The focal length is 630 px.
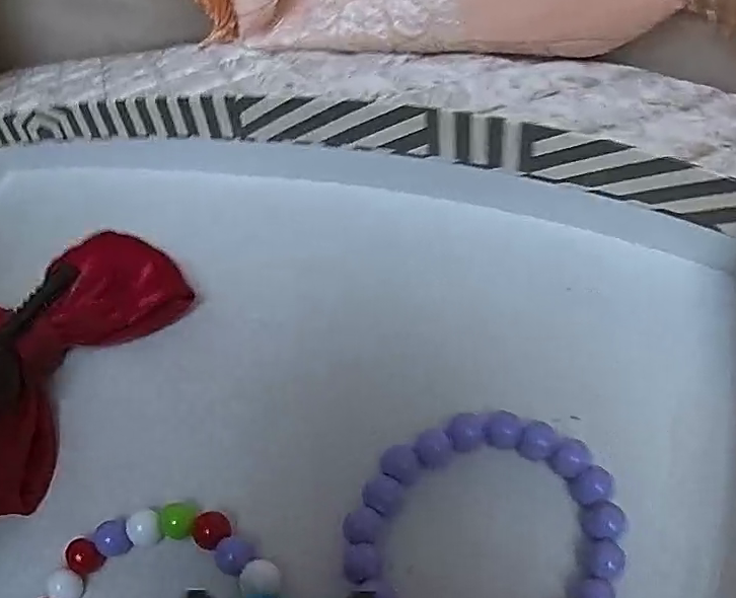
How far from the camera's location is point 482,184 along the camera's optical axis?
0.204 meters

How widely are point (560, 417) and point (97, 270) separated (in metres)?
0.146

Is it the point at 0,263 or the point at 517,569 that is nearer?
the point at 517,569

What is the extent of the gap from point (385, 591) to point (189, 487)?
59mm

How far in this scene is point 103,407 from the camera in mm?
171

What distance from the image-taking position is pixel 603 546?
0.422 feet

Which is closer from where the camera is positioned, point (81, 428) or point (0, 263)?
point (81, 428)

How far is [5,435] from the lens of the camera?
6.12 inches

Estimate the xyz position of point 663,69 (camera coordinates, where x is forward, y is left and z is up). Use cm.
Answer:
(28.3, -15.2, 12.5)

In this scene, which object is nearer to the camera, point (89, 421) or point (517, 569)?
point (517, 569)

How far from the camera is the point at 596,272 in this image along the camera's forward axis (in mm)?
187

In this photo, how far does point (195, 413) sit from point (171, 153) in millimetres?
121

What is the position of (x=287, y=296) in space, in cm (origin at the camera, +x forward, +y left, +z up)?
(19.2, 2.5, 0.1)

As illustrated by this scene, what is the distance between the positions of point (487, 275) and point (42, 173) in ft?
0.691

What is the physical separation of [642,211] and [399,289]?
0.270 ft

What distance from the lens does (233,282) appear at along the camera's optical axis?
0.199 meters

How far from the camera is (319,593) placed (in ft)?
0.425

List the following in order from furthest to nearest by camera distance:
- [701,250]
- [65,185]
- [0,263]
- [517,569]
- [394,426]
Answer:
[65,185], [0,263], [701,250], [394,426], [517,569]

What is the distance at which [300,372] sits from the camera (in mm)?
172

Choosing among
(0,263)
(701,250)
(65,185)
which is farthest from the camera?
(65,185)

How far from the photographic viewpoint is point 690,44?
26.3 centimetres

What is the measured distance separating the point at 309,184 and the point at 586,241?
0.098 meters

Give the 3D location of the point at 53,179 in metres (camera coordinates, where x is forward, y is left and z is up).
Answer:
(0.261, 0.141, 0.062)
